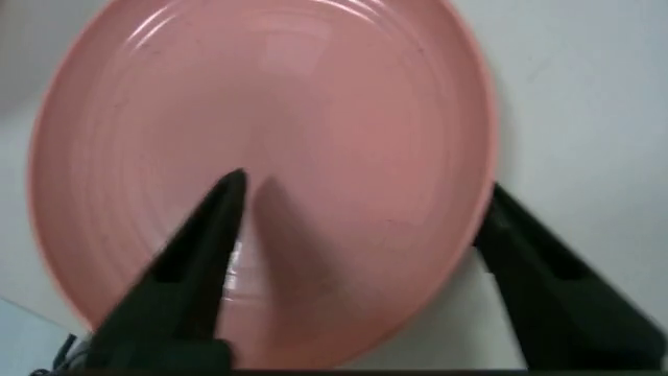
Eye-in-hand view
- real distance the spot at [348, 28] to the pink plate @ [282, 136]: 5.2cm.
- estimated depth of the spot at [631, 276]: 11.3cm.
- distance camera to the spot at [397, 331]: 11.2cm.
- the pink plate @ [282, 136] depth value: 14.1cm.
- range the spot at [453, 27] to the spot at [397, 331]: 10.8cm.
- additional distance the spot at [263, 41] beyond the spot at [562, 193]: 2.3cm.
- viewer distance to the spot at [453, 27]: 12.3cm.
